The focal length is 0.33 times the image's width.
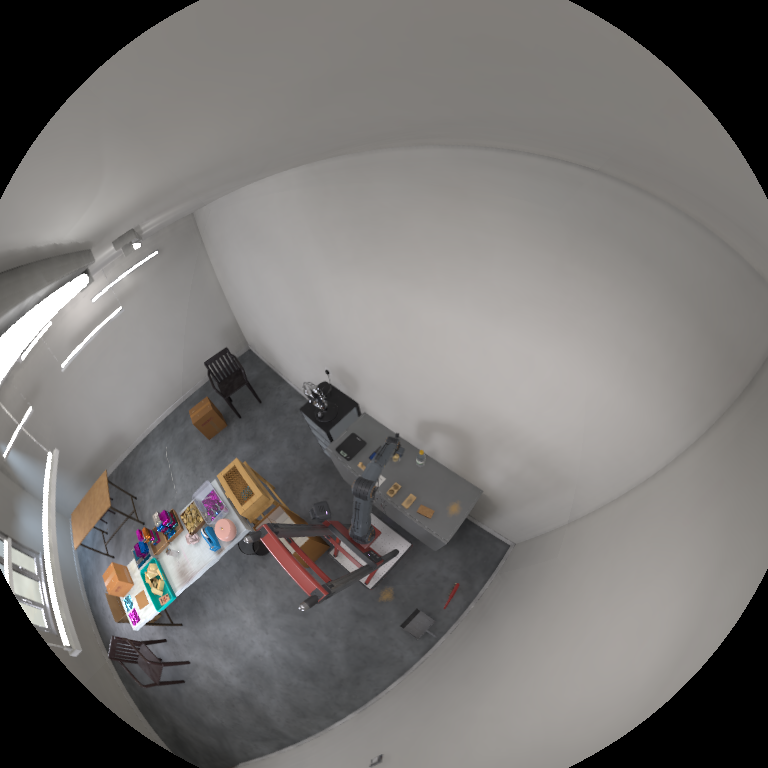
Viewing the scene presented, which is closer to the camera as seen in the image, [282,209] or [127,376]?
[282,209]

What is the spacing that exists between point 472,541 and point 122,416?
5.349 metres

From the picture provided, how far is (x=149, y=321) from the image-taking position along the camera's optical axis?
261.9 cm

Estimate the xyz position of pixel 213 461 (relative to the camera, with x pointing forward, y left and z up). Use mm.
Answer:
(2835, 2308, -1049)

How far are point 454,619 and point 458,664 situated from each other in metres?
0.820

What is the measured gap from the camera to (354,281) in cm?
122.9

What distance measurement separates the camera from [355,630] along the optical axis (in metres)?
1.561

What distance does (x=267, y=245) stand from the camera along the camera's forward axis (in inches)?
62.19

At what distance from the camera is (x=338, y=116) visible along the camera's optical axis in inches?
6.60

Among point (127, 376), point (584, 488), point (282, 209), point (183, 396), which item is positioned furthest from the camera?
point (183, 396)

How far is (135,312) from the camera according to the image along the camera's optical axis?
2.369 meters

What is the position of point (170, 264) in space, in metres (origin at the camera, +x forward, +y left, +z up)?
(2.518, 3.092, 1.731)

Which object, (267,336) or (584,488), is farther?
(267,336)

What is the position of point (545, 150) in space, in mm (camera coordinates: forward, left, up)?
(293, -333, 481)

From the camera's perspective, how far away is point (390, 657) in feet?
4.436

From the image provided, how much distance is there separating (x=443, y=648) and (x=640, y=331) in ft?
7.987

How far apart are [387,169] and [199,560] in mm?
2812

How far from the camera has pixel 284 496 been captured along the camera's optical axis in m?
2.527

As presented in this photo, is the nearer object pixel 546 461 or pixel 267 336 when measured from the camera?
pixel 546 461

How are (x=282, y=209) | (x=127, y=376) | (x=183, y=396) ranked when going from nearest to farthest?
(x=282, y=209) → (x=127, y=376) → (x=183, y=396)

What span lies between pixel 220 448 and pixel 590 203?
13.208 ft

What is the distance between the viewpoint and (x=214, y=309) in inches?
136.51

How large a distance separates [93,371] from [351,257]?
14.070 feet
